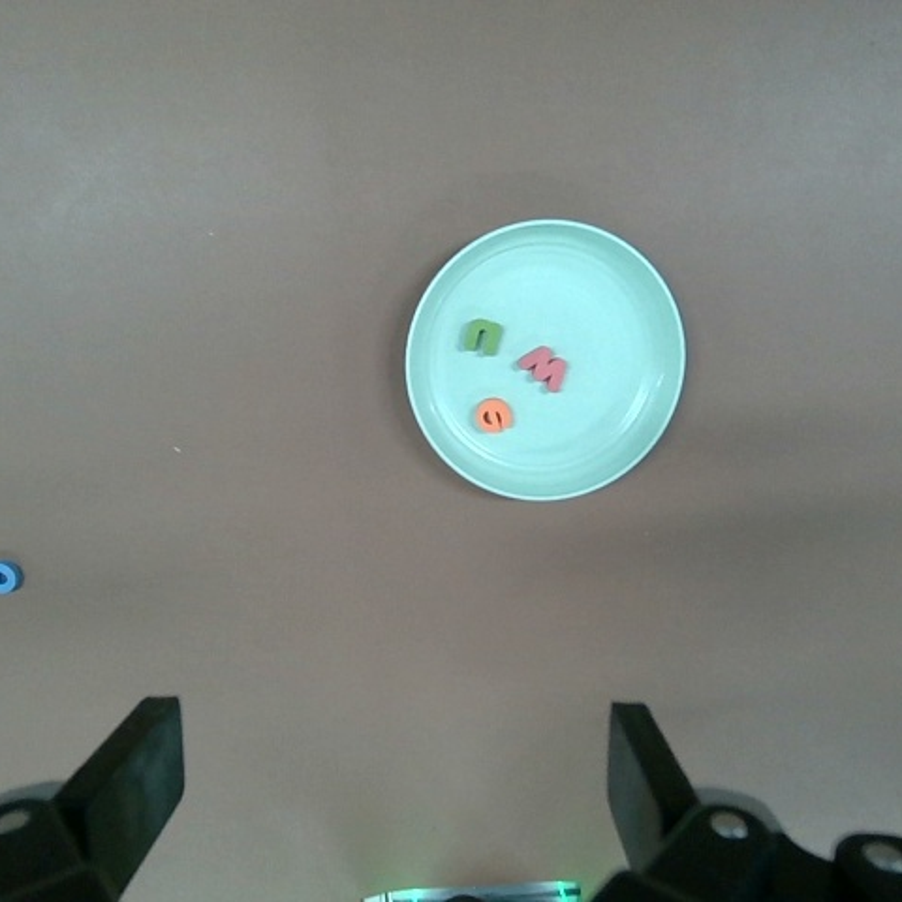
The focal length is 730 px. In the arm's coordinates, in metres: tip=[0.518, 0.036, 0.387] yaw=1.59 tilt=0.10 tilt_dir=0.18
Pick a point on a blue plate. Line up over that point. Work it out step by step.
Blue plate: pixel (560, 286)
Where the gripper would land: (421, 429)
Error right in the picture ~ 0.101 m
Error up in the picture ~ 0.099 m
Picture right, in the arm's axes = (cos(yaw), sin(yaw)) = (cos(1.59), sin(1.59)) = (-0.019, 1.000)
Picture up, in the arm's axes = (-sin(yaw), cos(yaw)) = (-1.000, -0.019)
Move = error right * picture right + error up * picture up = 0.101 * (-0.019, 1.000) + 0.099 * (-1.000, -0.019) = (-0.101, 0.099) m
Target = tip + move = (0.518, 0.036) + (-0.101, 0.099) = (0.417, 0.135) m
Distance to move = sqrt((-0.101)**2 + 0.099**2) = 0.141 m
Lined up before moving (within 0.02 m)? 0.141 >= 0.02, so no
